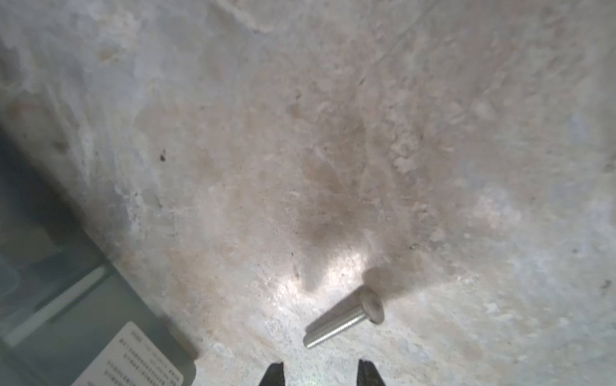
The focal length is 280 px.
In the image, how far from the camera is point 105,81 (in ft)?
0.307

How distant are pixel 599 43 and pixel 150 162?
5.08 inches

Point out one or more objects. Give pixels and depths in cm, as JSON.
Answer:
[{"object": "small screw", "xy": [343, 318], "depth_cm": 10.4}]

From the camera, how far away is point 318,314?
0.360ft

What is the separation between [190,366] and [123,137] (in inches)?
3.85

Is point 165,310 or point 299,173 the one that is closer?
point 299,173

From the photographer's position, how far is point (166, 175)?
0.333 ft

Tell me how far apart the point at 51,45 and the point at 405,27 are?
0.104m

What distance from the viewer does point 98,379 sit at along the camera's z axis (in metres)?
0.099

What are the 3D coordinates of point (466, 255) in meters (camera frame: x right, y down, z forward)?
(0.052, 0.019, 0.089)

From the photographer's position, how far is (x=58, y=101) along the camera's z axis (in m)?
0.099

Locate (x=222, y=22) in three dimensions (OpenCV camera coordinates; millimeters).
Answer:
(-23, -42, 81)

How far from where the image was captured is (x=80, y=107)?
9.9 cm

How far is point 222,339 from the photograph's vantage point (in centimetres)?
12.7

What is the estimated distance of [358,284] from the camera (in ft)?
0.332

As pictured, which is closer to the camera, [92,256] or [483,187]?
[483,187]
